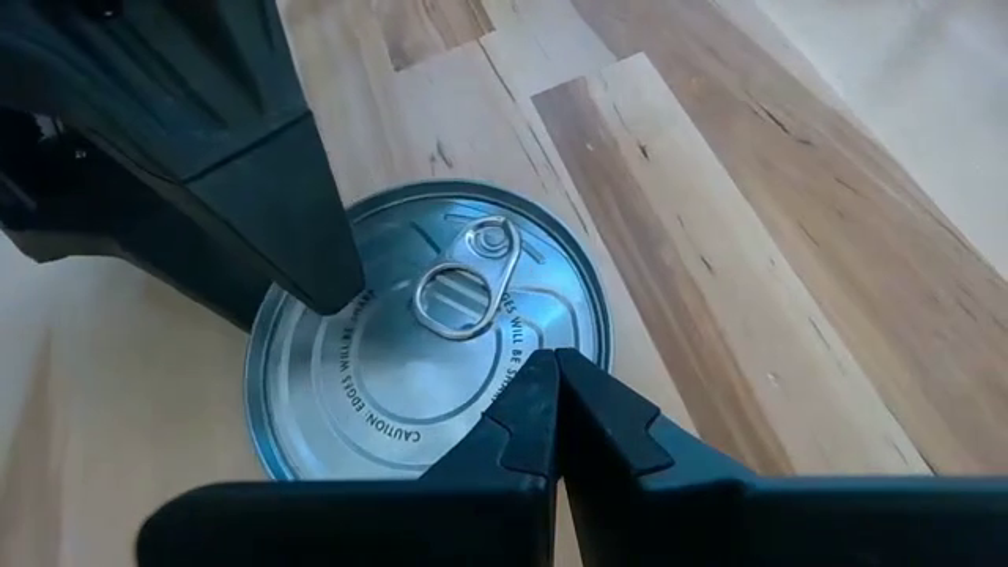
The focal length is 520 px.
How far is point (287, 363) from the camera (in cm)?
11.3
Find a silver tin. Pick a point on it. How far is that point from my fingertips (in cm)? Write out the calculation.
Where the fingertips would meet: at (561, 371), depth ≈ 10.9 cm
Silver tin: at (369, 392), depth ≈ 11.2 cm
Forward = object depth - fingertip depth = 11.2 - 10.9 = 0.3 cm
Right of the fingertips ≈ -4.2 cm
Down from the fingertips ≈ 0.5 cm
Straight-line distance = √(forward² + right² + down²) = √(0.3² + (-4.2)² + 0.5²) = 4.2 cm
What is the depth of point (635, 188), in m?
0.138
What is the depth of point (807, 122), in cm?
13.6
